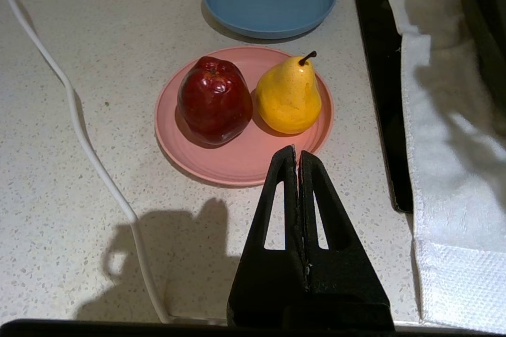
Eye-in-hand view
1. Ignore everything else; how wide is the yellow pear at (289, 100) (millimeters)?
61
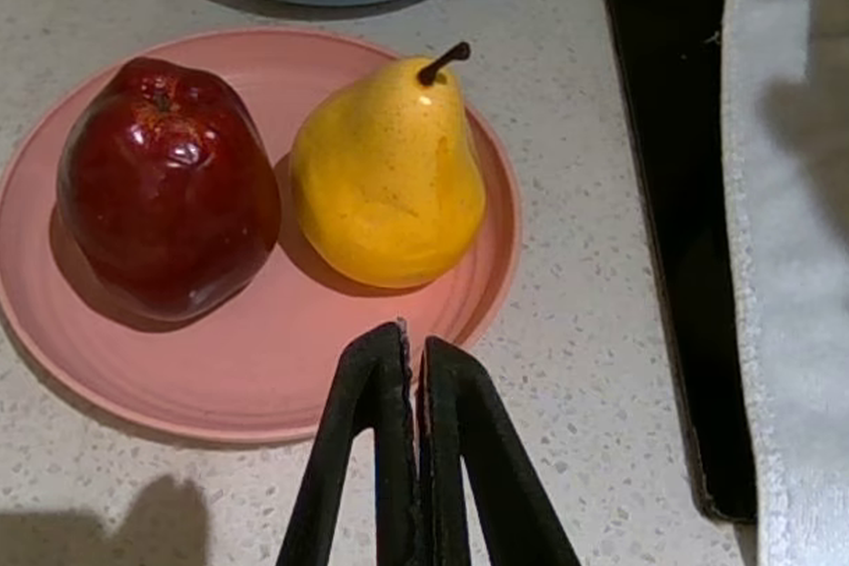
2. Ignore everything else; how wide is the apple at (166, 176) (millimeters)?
65
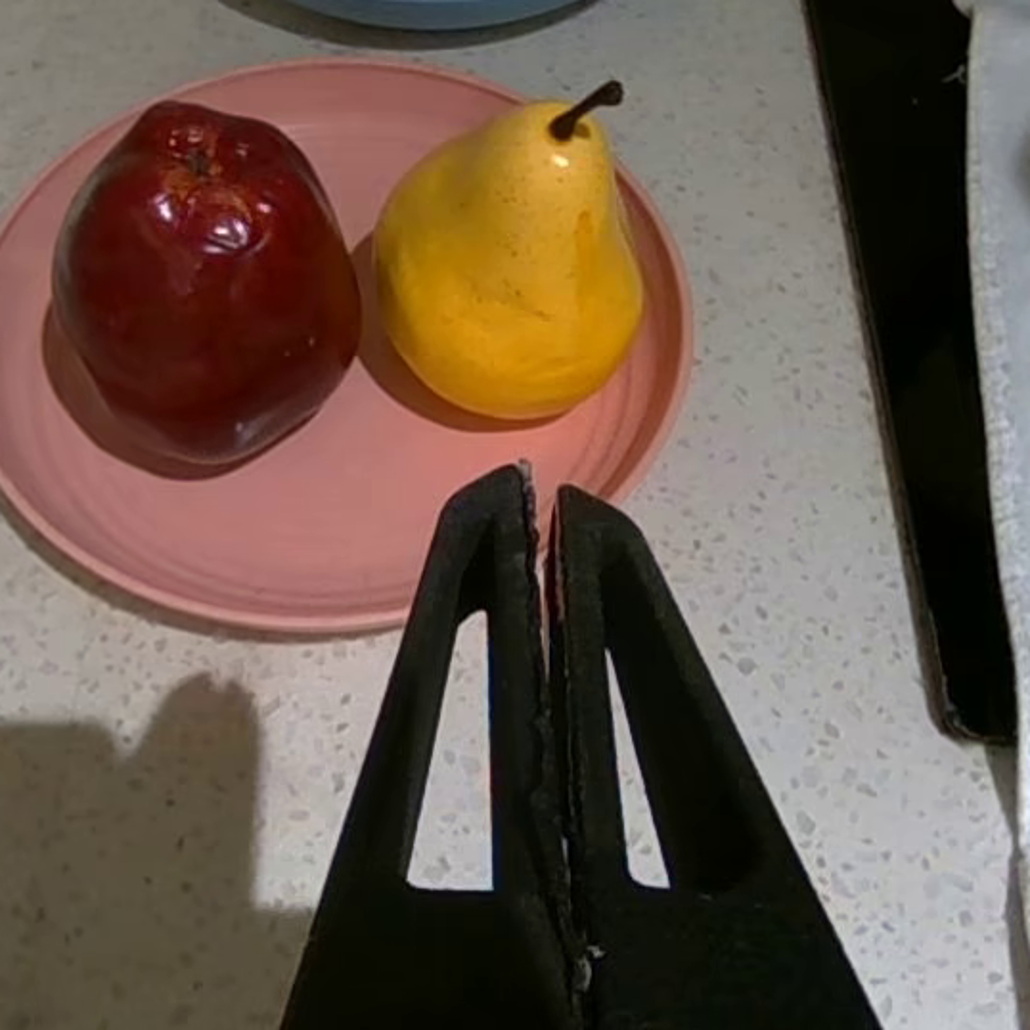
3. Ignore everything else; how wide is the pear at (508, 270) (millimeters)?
62
